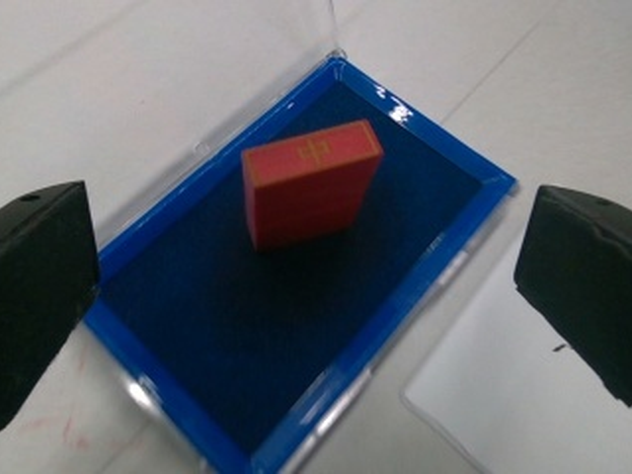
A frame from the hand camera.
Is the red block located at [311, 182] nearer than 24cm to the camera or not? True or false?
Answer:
True.
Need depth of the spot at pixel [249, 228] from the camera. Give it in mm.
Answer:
136
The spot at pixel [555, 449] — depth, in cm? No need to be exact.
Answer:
14
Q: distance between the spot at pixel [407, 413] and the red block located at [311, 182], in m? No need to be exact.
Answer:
0.08
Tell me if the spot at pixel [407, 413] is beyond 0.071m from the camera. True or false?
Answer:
True.
